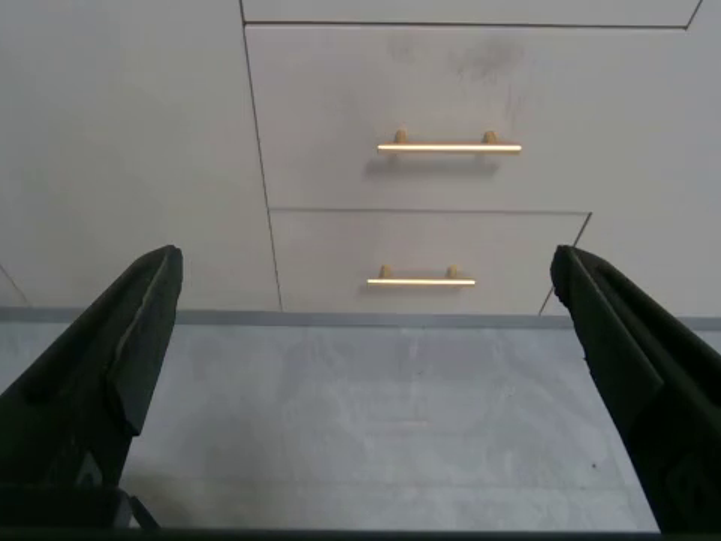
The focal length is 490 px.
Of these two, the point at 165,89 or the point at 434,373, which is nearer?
the point at 165,89

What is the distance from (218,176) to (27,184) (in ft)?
0.77

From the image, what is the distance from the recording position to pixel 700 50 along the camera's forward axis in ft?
1.61

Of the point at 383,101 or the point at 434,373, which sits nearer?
the point at 383,101

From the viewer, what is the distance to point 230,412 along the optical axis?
72.3cm

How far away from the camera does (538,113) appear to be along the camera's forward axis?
53.5cm

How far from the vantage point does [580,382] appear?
0.77 metres

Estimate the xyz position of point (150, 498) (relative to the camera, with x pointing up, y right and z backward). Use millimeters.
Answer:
(-311, -286, -652)

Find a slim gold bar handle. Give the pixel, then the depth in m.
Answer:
(448, 146), 0.546 m

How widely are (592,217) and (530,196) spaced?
0.321 feet

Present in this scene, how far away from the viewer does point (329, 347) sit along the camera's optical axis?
31.23 inches

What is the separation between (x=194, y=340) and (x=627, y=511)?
2.199ft

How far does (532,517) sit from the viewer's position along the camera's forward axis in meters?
0.66

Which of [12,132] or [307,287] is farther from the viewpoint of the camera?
[307,287]

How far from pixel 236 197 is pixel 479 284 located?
1.256 feet

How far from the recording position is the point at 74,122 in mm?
514

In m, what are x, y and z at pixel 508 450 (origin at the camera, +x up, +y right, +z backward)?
(-0.255, 0.209, -0.708)

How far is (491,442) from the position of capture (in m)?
0.71
